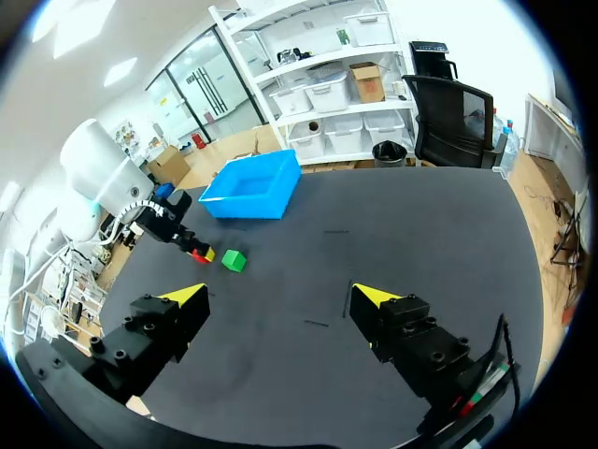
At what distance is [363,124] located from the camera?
54.72 inches

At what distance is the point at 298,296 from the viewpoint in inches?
11.21

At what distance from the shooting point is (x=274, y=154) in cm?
48.4

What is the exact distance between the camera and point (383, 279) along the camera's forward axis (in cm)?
24.9

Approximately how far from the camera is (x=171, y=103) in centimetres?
332.3

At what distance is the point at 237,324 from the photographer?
0.29 meters

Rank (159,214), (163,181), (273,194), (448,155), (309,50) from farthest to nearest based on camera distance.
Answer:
1. (163,181)
2. (309,50)
3. (448,155)
4. (273,194)
5. (159,214)

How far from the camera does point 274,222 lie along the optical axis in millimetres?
419

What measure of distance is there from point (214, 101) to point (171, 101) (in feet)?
3.98

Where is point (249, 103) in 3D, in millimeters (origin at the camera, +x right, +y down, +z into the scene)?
(-691, -2104, 3135)

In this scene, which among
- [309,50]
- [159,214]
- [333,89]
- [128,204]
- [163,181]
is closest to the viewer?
[128,204]

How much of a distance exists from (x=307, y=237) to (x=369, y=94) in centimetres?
121.6

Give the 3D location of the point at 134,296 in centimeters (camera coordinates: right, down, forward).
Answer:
(-47.0, 24.0, 43.2)

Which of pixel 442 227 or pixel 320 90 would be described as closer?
pixel 442 227

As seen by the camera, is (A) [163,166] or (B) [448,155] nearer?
(B) [448,155]

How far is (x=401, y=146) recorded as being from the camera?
1.15 meters

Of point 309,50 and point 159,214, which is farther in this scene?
point 309,50

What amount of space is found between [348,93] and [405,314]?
1.47 meters

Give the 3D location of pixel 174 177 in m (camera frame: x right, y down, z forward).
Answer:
(-1.873, -0.680, 2.836)

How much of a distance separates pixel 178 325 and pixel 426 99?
1.09m

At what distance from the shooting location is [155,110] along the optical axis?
11.533 ft

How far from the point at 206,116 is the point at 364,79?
3.54 meters

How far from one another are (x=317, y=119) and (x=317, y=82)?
31.3 centimetres
